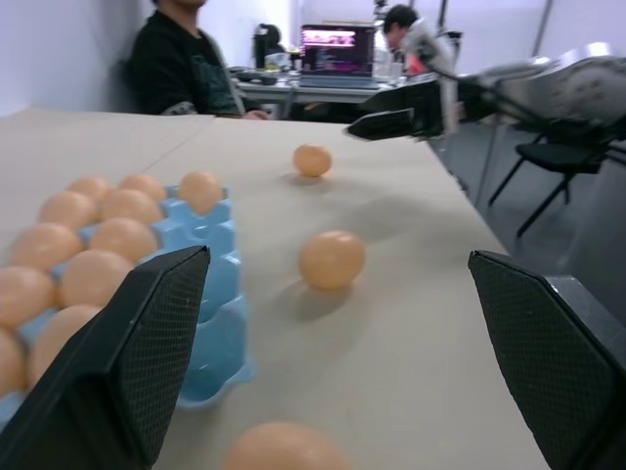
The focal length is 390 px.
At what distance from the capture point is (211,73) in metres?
1.17

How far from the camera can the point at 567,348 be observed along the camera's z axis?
0.07 m

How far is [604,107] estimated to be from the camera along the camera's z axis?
0.34 metres

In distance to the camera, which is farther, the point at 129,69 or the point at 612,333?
the point at 129,69

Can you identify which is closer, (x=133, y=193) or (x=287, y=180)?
(x=133, y=193)

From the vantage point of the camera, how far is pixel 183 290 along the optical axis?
8.4 cm

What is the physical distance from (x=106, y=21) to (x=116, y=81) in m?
0.13

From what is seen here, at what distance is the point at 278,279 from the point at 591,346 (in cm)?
23.9

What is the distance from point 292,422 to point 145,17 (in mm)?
1188

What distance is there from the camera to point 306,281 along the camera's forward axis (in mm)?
287

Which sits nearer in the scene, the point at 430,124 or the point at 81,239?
the point at 81,239

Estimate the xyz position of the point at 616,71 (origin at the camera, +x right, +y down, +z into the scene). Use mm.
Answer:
(269, -145, 333)

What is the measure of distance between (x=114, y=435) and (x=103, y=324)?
1.8cm

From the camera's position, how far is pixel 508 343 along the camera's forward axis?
84 millimetres

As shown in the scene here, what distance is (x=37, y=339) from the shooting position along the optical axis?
0.556ft

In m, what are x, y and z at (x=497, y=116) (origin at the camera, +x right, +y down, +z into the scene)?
(0.190, -0.123, 0.389)

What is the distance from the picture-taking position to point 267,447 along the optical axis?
137 millimetres

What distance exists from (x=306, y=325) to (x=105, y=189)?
0.22 meters

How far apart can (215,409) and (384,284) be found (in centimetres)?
15.2

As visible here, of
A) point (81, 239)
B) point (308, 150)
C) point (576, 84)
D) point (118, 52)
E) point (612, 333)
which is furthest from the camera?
point (118, 52)

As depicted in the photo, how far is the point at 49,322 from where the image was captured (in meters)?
0.17

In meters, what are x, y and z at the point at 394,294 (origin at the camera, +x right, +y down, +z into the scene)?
(0.059, 0.041, 0.276)

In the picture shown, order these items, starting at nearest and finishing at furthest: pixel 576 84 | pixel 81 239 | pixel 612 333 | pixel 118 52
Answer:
1. pixel 612 333
2. pixel 81 239
3. pixel 576 84
4. pixel 118 52
